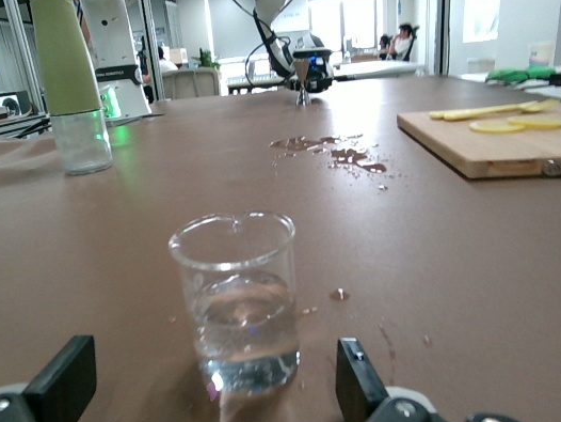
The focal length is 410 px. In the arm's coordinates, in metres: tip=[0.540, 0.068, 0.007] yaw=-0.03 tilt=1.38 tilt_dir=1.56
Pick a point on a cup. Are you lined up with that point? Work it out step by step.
Cup: pixel (221, 253)
Where the gripper would land if lowered straight down: (220, 350)
Offset right in the picture ≈ 0.003 m
Offset up in the picture ≈ 0.036 m
Picture right, in the arm's axes = (cos(yaw), sin(yaw)) = (cos(-0.03), sin(-0.03)) = (1.000, -0.030)
Picture up, in the arm's axes = (-sin(yaw), cos(yaw)) = (0.030, 1.000)
Move = offset right * picture right + offset up * picture up = 0.003 * (1.000, -0.030) + 0.036 * (0.030, 1.000) = (0.004, 0.036) m
Target = tip + move = (0.540, 0.068) + (0.004, 0.036) = (0.544, 0.104) m
Distance to move = sqrt(0.004^2 + 0.036^2) = 0.036 m
Lined up (within 0.02 m)? 0.036 >= 0.02, so no
